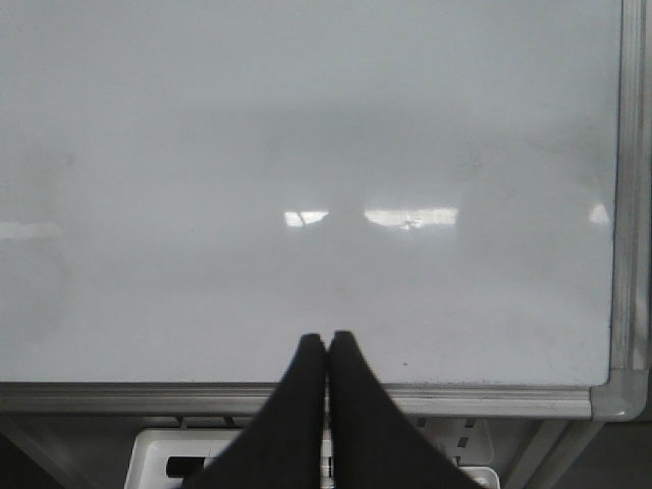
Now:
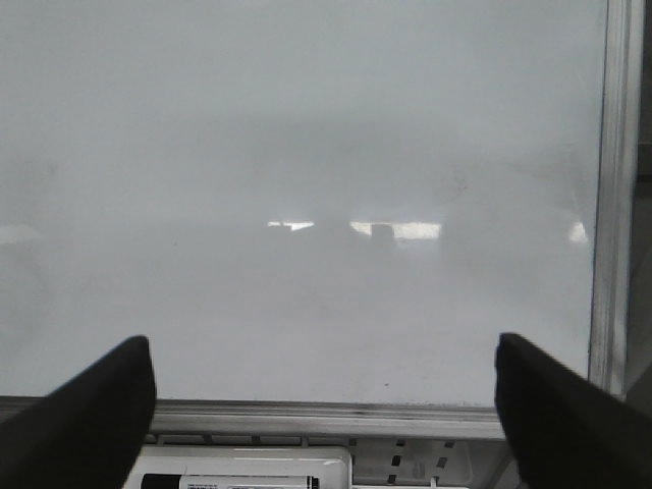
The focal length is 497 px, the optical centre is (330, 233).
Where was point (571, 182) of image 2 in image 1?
[588, 156]
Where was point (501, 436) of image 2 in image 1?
[522, 414]
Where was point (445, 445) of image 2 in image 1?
[465, 425]
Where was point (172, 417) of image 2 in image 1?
[192, 399]
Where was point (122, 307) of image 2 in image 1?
[142, 294]
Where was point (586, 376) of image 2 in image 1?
[607, 351]
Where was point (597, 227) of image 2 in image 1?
[617, 201]
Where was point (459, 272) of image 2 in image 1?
[476, 251]
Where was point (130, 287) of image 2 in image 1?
[150, 275]
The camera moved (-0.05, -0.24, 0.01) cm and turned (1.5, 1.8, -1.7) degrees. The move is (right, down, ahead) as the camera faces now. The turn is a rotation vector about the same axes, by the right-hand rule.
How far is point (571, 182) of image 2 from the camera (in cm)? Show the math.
Match in image 1: (588, 156)
Lens distortion: small
Without the rotation = (588, 156) rotated by (-1.5, -1.8, 1.7) degrees = (570, 178)
Shift in y = 178 - 182 = -4 px, too small to triangulate
Estimated depth: about 28.3 cm
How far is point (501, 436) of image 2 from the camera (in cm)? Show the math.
Match in image 1: (522, 414)
Lens distortion: small
Without the rotation = (522, 414) rotated by (-1.5, -1.8, 1.7) degrees = (500, 432)
Shift in y = 432 - 436 = -4 px, too small to triangulate
Estimated depth: about 29.1 cm
